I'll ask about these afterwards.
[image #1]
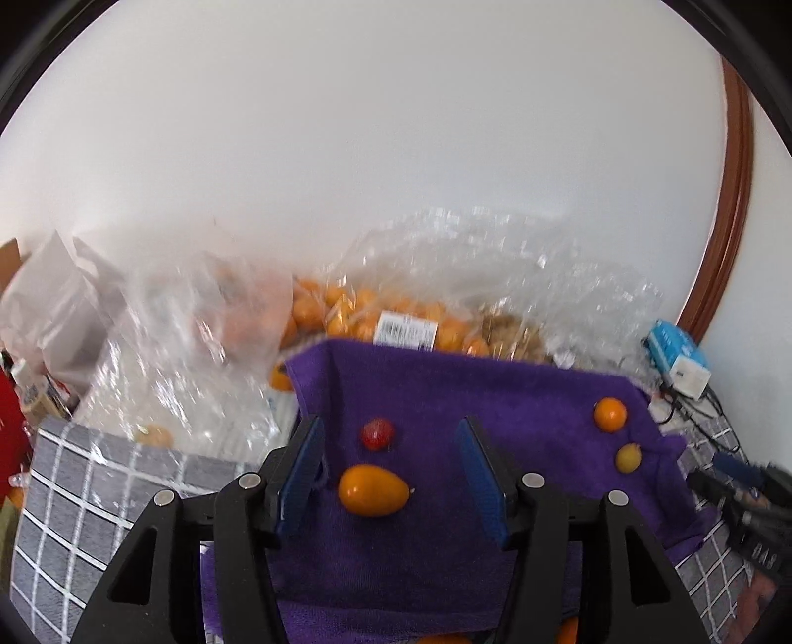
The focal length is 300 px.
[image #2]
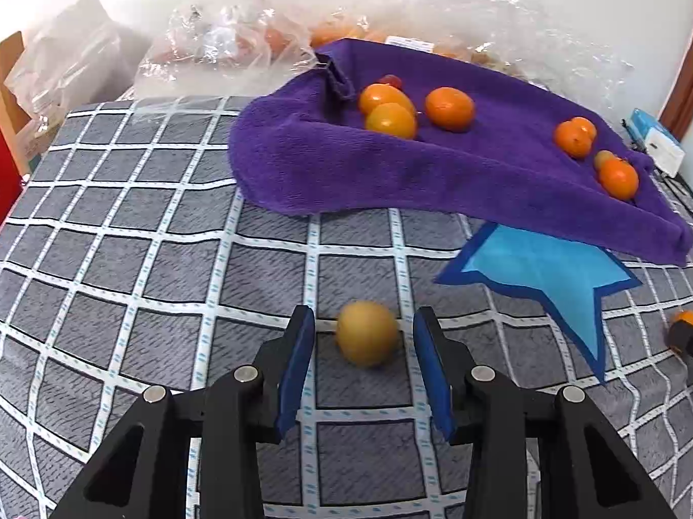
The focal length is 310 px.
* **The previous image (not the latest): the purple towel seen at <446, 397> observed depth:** 25.4 cm
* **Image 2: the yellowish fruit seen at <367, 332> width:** 2.4 cm
